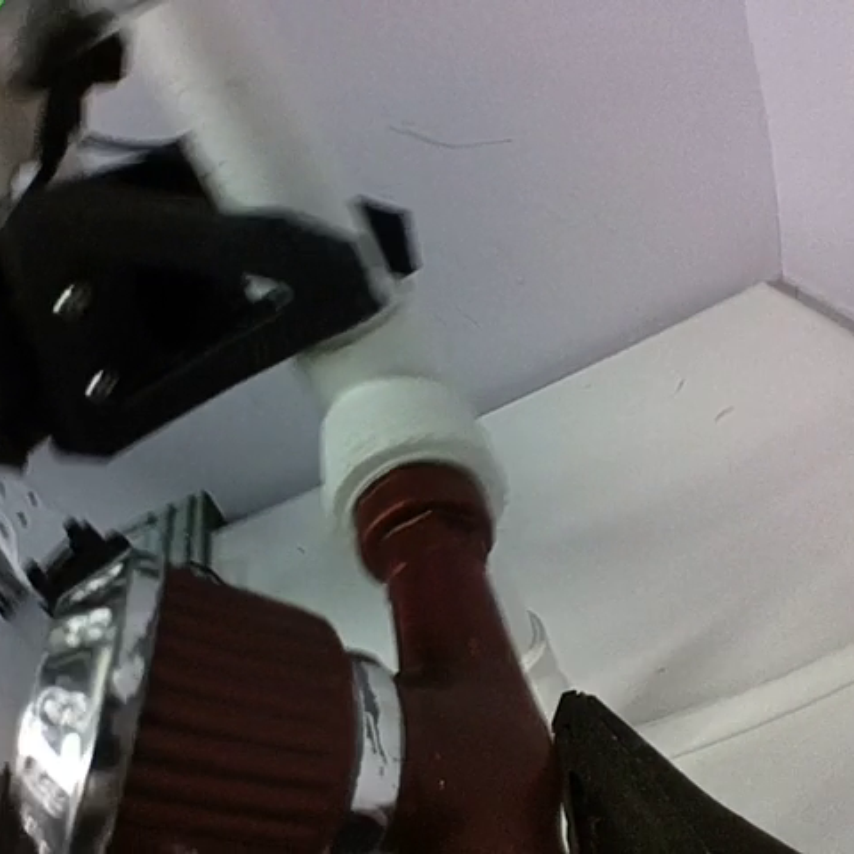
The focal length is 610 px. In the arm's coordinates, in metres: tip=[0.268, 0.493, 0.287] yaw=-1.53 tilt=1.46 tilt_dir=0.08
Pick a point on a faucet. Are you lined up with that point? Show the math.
Faucet: pixel (454, 676)
Spot straight below the gripper: (361, 734)
Error right in the picture ≈ 0.020 m
Error up in the picture ≈ -0.003 m
Picture right, in the arm's axes = (cos(yaw), sin(yaw)) = (cos(-1.53), sin(-1.53)) = (0.041, -0.999)
Picture up, in the arm's axes = (-sin(yaw), cos(yaw)) = (0.999, 0.041)
Move = error right × picture right + error up × picture up = 0.020 × (0.041, -0.999) + (-0.003) × (0.999, 0.041) = (-0.002, -0.020) m
New position = tip + move = (0.268, 0.493) + (-0.002, -0.020) = (0.266, 0.473) m
Length of the move = √((-0.002)² + (-0.020)²) = 0.02010 m
Lined up (within 0.02 m)? 0.02010 ≥ 0.02, so no
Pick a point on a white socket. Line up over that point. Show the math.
White socket: pixel (406, 445)
Spot straight below the gripper: (361, 734)
Error right in the picture ≈ 0.018 m
Error up in the picture ≈ 0.045 m
Picture right, in the arm's axes = (cos(yaw), sin(yaw)) = (cos(-1.53), sin(-1.53)) = (0.041, -0.999)
Picture up, in the arm's axes = (-sin(yaw), cos(yaw)) = (0.999, 0.041)
Move = error right × picture right + error up × picture up = 0.018 × (0.041, -0.999) + 0.045 × (0.999, 0.041) = (0.046, -0.016) m
New position = tip + move = (0.268, 0.493) + (0.046, -0.016) = (0.314, 0.477) m
Length of the move = √(0.046² + (-0.016)²) = 0.049 m
Lined up already (within 0.02 m)? 0.049 ≥ 0.02, so no
